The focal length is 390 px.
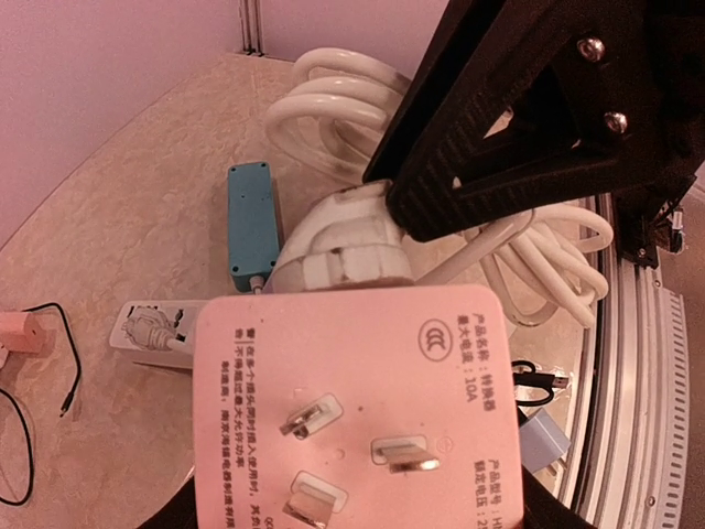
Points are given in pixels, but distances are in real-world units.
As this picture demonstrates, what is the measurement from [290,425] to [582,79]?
0.097 metres

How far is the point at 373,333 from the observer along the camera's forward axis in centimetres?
7.0

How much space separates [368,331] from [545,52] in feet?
0.225

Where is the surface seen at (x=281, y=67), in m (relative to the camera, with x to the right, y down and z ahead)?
(-0.135, -0.367, 0.654)

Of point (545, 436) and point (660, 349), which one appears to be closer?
point (545, 436)

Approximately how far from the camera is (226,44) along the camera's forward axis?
69.6 centimetres

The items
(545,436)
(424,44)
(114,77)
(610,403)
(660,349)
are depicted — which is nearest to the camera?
(545,436)

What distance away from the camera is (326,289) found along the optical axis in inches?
3.28

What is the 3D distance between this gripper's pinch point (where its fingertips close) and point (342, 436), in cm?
3.8

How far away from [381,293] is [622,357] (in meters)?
0.410

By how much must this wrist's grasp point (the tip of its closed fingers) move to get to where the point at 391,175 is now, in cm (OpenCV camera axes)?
(0.9, -7.5, 0.7)

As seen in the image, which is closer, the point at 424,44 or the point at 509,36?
the point at 509,36

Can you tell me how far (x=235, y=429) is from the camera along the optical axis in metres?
0.063

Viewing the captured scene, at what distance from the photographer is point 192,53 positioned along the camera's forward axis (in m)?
0.617

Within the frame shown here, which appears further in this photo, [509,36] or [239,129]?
[239,129]

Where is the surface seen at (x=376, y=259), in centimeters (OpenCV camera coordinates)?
(0.5, -0.1, 8.6)

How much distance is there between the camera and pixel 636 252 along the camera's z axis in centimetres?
42.1

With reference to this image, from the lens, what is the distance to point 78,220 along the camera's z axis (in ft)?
1.365

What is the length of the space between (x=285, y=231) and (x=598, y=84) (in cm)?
37.3

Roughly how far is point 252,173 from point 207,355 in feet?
1.273

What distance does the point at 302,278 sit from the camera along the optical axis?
0.084m

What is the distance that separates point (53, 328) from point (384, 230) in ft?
1.355

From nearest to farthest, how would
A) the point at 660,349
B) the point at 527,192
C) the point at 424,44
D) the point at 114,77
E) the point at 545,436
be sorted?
the point at 527,192, the point at 545,436, the point at 660,349, the point at 114,77, the point at 424,44

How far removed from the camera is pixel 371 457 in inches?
2.39

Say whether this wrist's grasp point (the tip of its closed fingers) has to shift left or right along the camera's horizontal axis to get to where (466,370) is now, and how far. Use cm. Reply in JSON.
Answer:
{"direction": "right", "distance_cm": 1.9}

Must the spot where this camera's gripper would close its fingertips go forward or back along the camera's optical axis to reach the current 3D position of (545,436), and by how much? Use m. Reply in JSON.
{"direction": "forward", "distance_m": 0.164}

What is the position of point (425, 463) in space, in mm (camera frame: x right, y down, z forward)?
(12, 34, 60)
